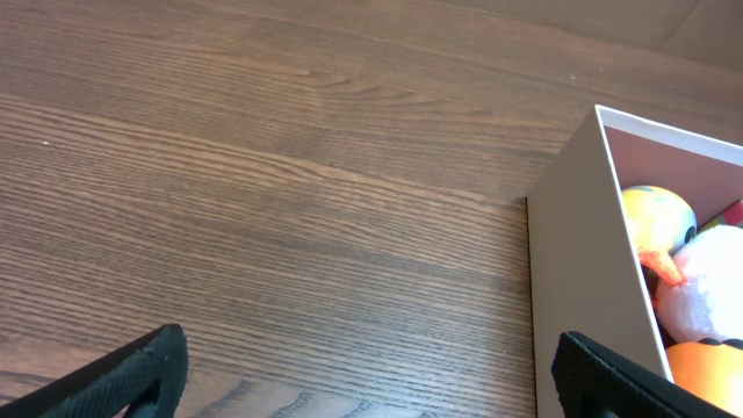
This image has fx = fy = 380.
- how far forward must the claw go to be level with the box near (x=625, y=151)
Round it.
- 18 cm
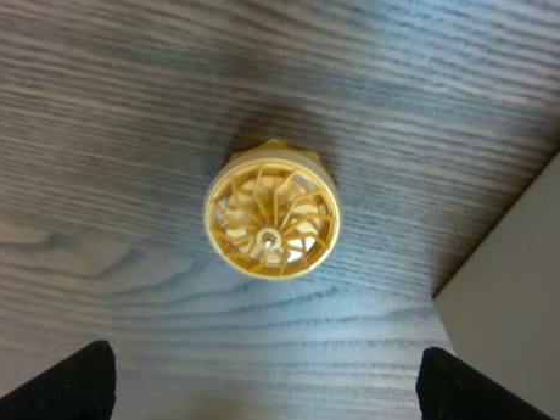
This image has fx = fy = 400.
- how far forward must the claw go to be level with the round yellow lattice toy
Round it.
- 6 cm
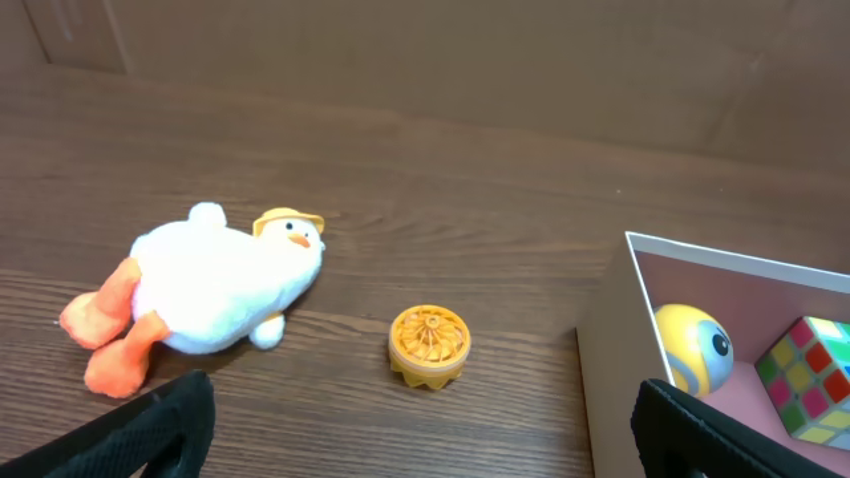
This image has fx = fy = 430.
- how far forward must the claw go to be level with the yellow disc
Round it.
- 15 cm
